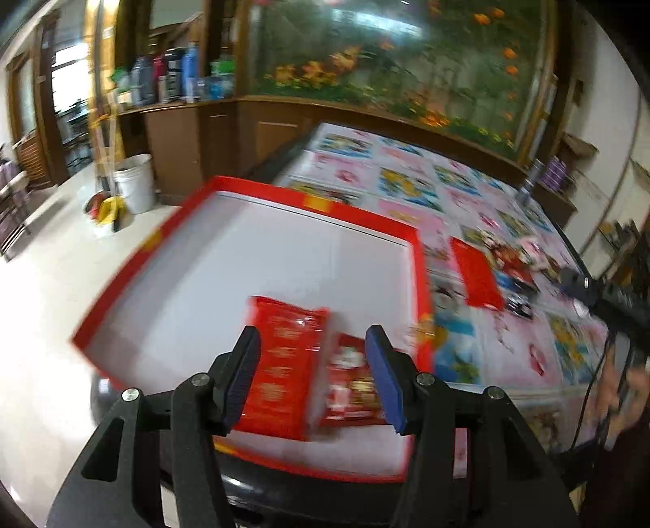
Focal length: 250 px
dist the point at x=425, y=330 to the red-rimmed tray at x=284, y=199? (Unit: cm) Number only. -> 21.4
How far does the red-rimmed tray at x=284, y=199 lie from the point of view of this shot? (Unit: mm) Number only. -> 296
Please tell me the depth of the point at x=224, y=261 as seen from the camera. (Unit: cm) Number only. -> 23.1
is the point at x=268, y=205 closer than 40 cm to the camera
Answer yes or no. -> Yes
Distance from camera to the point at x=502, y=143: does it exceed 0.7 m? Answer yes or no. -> Yes
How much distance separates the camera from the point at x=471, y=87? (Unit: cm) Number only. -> 96.2
